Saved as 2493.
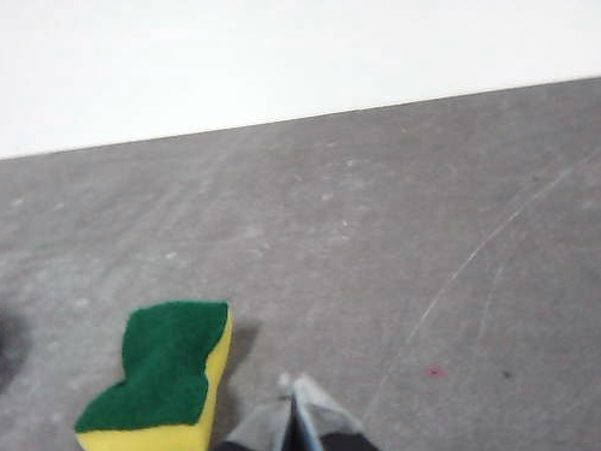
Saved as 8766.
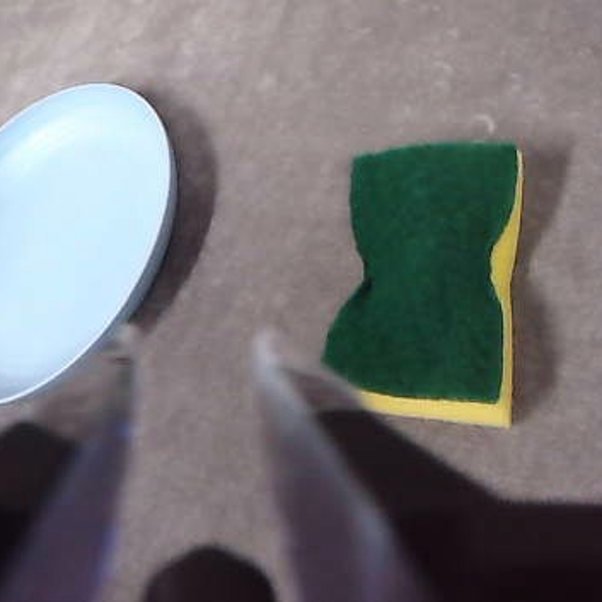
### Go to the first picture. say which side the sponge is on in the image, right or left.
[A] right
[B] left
[B] left

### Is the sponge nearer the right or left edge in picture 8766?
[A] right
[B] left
[A] right

